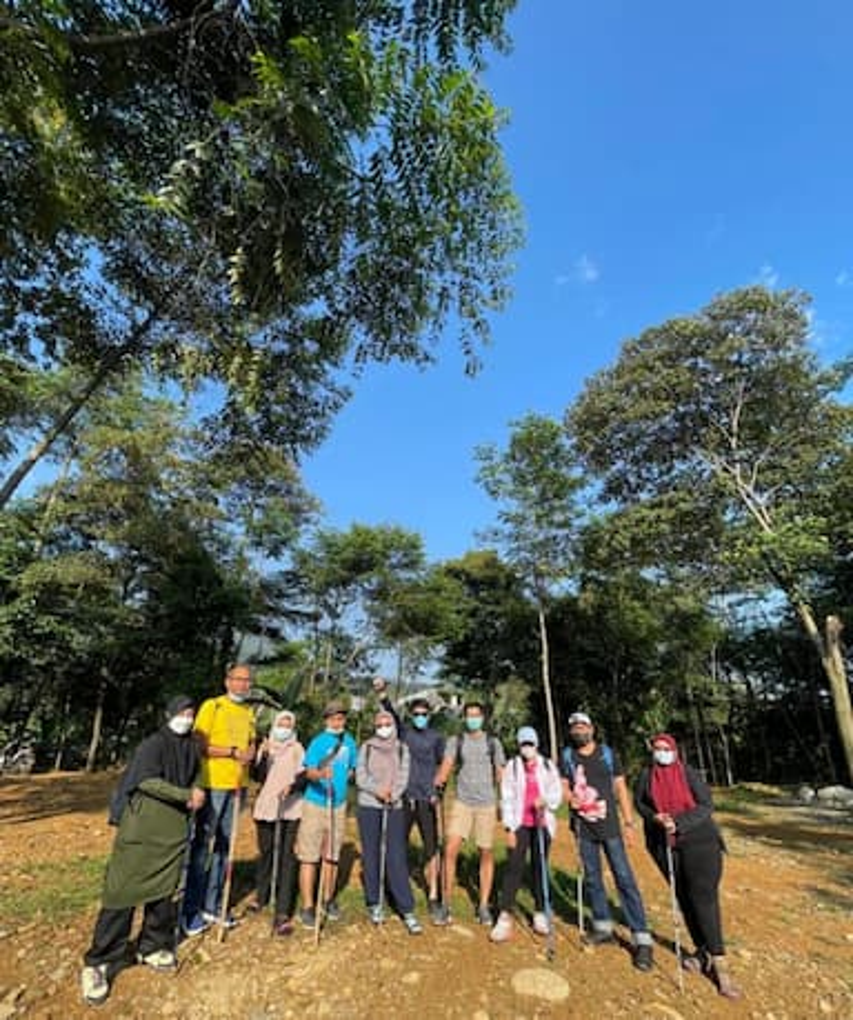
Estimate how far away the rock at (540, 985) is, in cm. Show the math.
Edges: (512, 978), (570, 992)
Actual span ≈ 35.7 cm
Apparent span = √((570 − 512)² + (992 − 978)²) = 60 px
Focal length ≈ 530 px
Distance = focal length × actual span / apparent span = 530 × 35.7 / 60 = 315.4 cm
